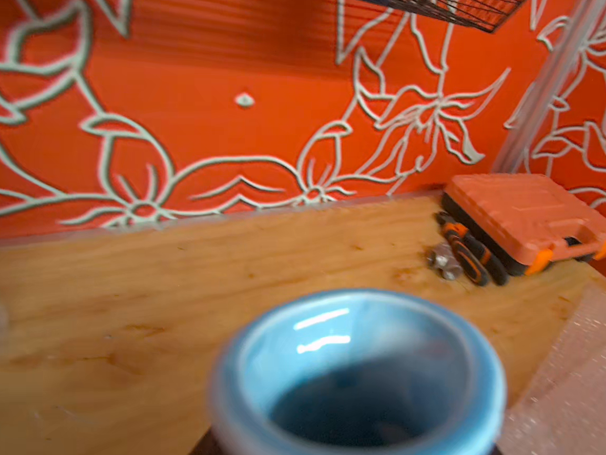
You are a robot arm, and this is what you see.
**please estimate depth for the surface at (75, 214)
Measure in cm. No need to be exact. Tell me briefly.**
Along the camera's viewing axis, the surface at (75, 214) is 43 centimetres out.

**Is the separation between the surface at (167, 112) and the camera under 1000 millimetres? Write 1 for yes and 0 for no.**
1

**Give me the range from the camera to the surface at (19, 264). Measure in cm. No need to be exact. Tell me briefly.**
The distance between the lens and the surface at (19, 264) is 37 centimetres.

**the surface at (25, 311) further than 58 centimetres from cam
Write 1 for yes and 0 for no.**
0

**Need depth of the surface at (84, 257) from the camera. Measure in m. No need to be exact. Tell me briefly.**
The surface at (84, 257) appears at a camera distance of 0.39 metres.

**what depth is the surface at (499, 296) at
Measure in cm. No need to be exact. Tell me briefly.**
Along the camera's viewing axis, the surface at (499, 296) is 44 centimetres out.

